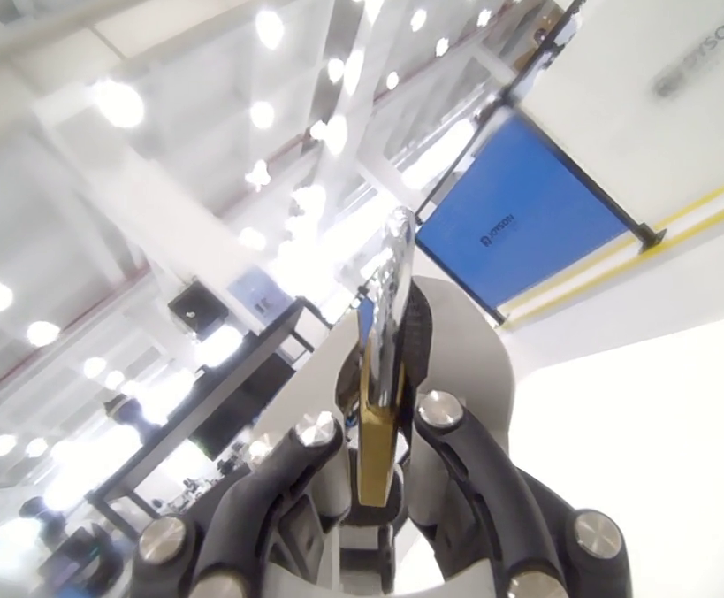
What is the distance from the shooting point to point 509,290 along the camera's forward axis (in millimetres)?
2999

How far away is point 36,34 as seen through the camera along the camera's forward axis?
2771mm

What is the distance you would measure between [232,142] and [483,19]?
13.884 feet

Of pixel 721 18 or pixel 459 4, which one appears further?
pixel 459 4

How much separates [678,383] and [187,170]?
5.002 metres

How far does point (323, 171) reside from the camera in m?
6.030

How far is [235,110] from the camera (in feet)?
14.983

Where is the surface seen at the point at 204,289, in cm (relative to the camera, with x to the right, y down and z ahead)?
(-121.7, -6.4, 338.1)

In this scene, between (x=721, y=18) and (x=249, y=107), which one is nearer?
(x=721, y=18)

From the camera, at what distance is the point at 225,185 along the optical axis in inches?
209.21

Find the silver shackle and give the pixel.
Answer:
(396, 258)

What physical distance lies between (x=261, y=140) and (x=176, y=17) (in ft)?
6.905

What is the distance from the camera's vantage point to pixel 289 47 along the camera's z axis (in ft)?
14.637

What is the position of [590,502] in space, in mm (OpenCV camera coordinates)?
(219, 196, 380)

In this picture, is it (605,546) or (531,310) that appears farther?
(531,310)

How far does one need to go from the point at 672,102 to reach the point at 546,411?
1.843m

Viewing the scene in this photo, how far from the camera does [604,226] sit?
7.488 feet

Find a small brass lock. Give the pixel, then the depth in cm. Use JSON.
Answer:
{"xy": [375, 444], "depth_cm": 11.2}

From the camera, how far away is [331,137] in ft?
18.725
